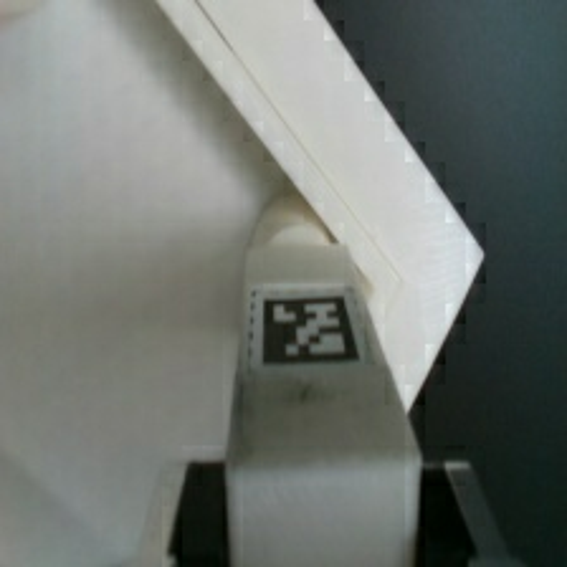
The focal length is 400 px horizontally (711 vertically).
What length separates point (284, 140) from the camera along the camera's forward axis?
124mm

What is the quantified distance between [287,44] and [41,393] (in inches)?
4.97

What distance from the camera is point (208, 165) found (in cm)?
15.0

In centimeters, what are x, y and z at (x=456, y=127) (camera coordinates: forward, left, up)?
(15.6, -6.6, 3.3)

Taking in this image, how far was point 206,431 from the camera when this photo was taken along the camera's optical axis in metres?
0.17

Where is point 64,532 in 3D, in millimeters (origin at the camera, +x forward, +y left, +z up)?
(174, 97, -62)

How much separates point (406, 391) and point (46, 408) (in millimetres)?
142

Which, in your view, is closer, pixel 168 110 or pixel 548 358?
pixel 168 110

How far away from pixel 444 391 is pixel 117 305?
0.456ft

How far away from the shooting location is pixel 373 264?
0.13 metres

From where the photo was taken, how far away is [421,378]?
142 millimetres

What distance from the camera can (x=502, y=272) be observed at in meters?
0.17

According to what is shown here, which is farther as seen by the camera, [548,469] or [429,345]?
[548,469]

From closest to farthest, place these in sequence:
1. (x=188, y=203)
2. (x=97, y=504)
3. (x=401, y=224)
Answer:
(x=401, y=224)
(x=188, y=203)
(x=97, y=504)

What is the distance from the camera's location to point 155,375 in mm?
164

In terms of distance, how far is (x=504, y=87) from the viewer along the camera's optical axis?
15.4 cm

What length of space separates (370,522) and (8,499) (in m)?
0.17
